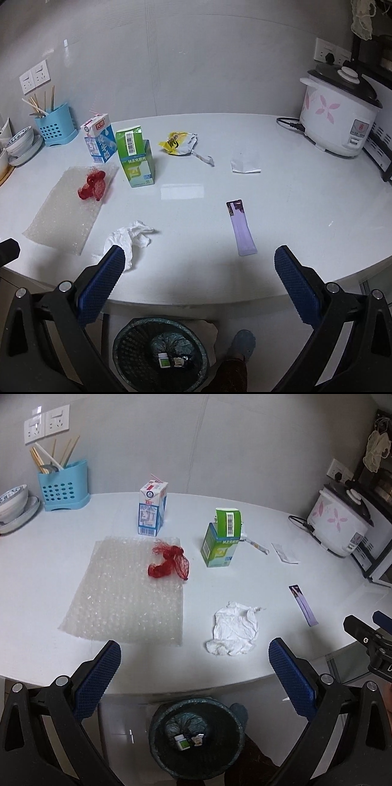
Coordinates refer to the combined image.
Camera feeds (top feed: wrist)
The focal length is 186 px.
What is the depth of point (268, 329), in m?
0.769
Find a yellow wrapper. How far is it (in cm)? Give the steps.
Location: (179, 143)
Edge pixels: (158, 143), (195, 143)
Size in the image = 195 − 158 = 37 px
Actual size ≈ 8.6 cm
Depth = focal length × actual size / size in the image = 186 × 8.6 / 37 = 43.2 cm
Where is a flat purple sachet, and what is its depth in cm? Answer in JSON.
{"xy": [241, 227], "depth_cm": 28.1}
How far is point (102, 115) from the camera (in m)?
0.360
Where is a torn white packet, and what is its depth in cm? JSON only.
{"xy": [245, 164], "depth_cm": 38.3}
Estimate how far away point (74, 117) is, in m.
0.518
